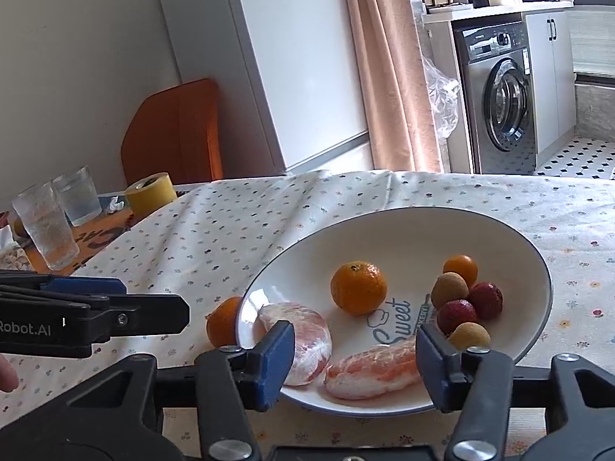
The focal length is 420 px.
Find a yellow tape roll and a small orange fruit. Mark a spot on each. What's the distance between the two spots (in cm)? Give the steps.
Yellow tape roll: pixel (153, 191), depth: about 58.7 cm
Small orange fruit: pixel (358, 286), depth: about 28.3 cm
Offset in the image plane: about 32.7 cm
Depth offset = 58.7 - 28.3 = 30.4 cm
Total distance = sqrt(offset in the image plane^2 + depth offset^2) = sqrt(32.7^2 + 30.4^2) = 44.6 cm
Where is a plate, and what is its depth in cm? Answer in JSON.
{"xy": [411, 243], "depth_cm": 33.7}
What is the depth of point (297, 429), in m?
0.223
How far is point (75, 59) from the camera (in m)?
1.065
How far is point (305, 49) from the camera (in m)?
1.070
